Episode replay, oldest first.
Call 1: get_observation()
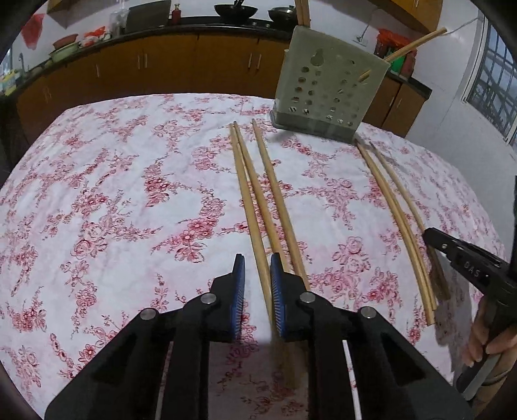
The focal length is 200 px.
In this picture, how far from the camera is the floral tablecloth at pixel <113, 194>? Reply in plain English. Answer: It's roughly 14.6 centimeters from the lens.
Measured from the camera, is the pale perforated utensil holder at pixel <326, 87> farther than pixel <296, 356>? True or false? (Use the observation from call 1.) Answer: True.
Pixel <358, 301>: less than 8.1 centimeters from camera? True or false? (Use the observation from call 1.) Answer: False.
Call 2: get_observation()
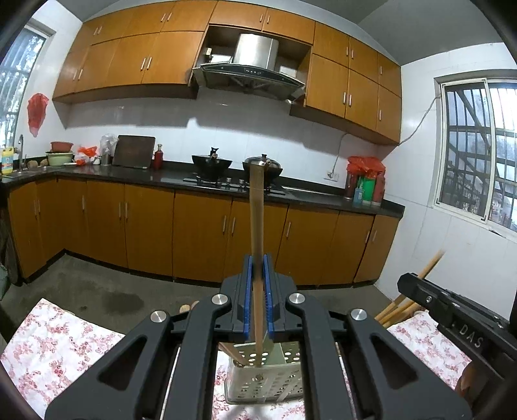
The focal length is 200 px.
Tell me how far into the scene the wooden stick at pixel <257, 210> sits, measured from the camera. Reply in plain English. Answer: About 9.9 centimeters from the camera.
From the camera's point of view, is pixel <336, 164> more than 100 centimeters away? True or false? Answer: True.
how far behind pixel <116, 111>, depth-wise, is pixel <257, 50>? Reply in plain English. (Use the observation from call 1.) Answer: It's 73.5 centimeters farther away.
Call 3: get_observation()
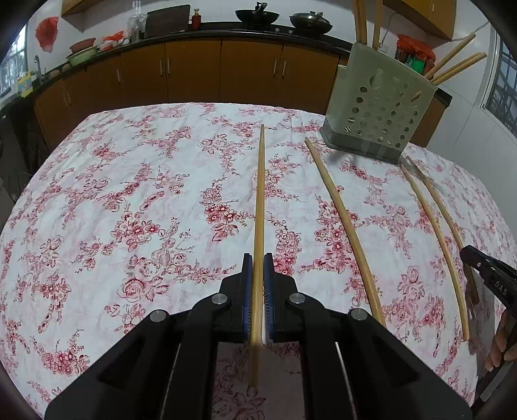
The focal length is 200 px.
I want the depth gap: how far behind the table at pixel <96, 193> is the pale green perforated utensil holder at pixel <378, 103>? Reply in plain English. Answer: 3.2 centimeters farther.
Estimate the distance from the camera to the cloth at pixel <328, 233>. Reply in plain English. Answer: That's 15.5 centimeters.
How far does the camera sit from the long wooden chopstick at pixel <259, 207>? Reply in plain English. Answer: Its depth is about 16.2 centimeters.
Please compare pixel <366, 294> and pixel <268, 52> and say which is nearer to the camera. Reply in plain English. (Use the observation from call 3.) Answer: That would be pixel <366, 294>.
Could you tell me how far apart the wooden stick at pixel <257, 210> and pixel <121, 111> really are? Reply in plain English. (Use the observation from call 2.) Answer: That's roughly 215.4 centimeters.
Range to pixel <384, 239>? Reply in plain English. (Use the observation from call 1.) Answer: The depth is 16.8 centimeters.
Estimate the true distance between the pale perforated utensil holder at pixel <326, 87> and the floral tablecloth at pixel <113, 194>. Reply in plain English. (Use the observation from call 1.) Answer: It's about 26.7 centimeters.
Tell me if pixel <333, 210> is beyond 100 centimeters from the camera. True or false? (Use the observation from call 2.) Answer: True.
